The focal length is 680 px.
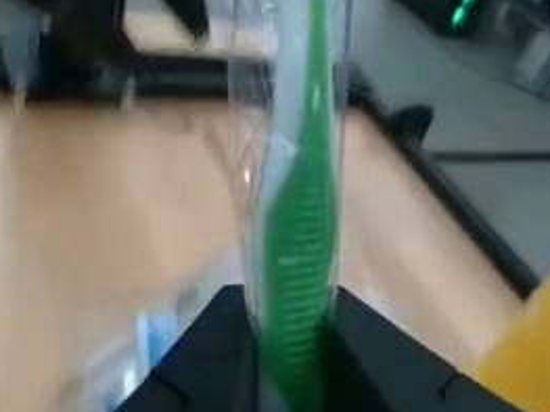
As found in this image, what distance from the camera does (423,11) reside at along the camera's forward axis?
3741 millimetres

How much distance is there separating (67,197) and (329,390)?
1.617 ft

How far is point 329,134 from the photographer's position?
94mm

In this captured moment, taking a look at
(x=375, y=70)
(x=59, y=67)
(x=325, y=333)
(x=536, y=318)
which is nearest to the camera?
(x=325, y=333)

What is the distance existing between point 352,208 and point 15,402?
0.380 metres

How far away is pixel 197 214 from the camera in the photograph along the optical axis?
59.2cm

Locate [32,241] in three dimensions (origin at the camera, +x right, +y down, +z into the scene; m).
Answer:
(-0.184, 0.027, 0.502)

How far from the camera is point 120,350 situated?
456 mm

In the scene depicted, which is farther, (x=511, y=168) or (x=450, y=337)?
(x=511, y=168)

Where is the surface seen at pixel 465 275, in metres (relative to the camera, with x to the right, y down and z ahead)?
(0.177, 0.065, 0.653)

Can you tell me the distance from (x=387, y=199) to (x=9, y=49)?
1.339 feet

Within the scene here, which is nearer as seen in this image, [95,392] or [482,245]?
[95,392]

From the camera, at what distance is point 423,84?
123.71 inches

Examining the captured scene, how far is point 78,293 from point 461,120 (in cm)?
270.5

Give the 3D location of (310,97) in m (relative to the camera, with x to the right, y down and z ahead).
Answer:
(0.005, -0.014, 0.090)

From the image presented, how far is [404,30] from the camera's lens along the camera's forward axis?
3.589 meters

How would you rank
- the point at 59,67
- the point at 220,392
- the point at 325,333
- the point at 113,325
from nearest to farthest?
the point at 220,392 → the point at 325,333 → the point at 113,325 → the point at 59,67

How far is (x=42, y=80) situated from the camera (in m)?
0.639

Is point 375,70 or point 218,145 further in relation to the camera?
point 375,70

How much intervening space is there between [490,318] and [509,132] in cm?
261.1

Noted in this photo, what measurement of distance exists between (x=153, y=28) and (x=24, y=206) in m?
0.352

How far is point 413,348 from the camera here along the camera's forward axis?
0.084m

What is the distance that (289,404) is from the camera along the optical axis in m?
0.093
